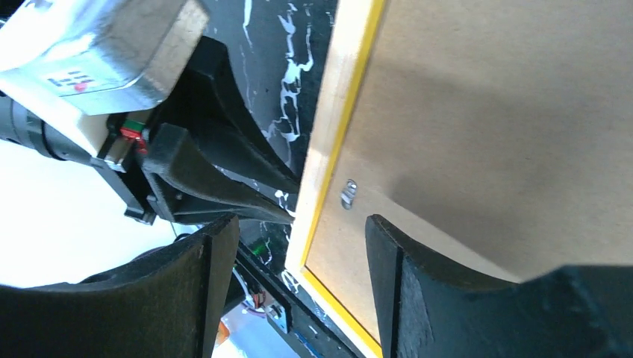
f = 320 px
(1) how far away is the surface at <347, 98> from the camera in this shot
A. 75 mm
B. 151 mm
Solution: B
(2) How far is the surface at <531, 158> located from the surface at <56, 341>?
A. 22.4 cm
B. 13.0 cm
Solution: B
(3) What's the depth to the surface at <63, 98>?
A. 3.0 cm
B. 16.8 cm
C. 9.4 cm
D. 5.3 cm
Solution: C
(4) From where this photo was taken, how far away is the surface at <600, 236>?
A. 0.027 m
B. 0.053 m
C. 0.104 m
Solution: C
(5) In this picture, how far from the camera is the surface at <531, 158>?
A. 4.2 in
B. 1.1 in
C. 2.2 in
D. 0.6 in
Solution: A
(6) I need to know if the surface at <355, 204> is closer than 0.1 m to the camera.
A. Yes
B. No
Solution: B
